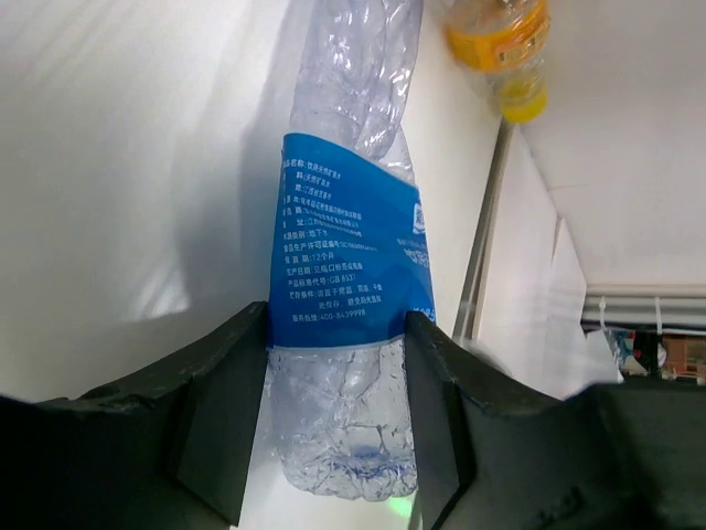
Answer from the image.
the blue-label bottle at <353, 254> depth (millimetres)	131
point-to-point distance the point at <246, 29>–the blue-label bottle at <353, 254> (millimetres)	92
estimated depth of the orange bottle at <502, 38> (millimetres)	252
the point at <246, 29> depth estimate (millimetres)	153
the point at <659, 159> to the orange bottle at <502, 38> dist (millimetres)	193
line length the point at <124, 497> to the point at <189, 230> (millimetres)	87
